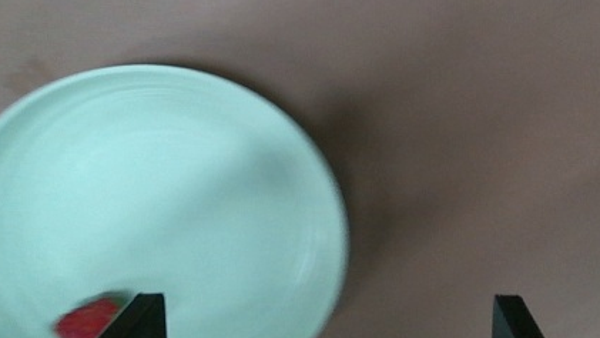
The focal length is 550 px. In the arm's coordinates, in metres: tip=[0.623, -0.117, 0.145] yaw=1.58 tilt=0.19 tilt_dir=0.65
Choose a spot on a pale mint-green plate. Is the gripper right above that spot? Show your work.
Pale mint-green plate: at (128, 177)
Spot straight below the gripper: (317, 157)
Gap right in the picture ≈ -0.101 m
Gap up in the picture ≈ -0.010 m
Picture right, in the arm's axes = (cos(yaw), sin(yaw)) = (cos(1.58), sin(1.58)) = (-0.009, 1.000)
Picture up, in the arm's axes = (-sin(yaw), cos(yaw)) = (-1.000, -0.009)
Move = gap right * picture right + gap up * picture up = -0.101 * (-0.009, 1.000) + (-0.010) * (-1.000, -0.009) = (0.011, -0.101) m
Target = tip + move = (0.623, -0.117) + (0.011, -0.101) = (0.634, -0.218) m
Distance to move = sqrt(0.011^2 + (-0.101)^2) = 0.102 m
Lined up (within 0.02 m)? 0.102 >= 0.02, so no
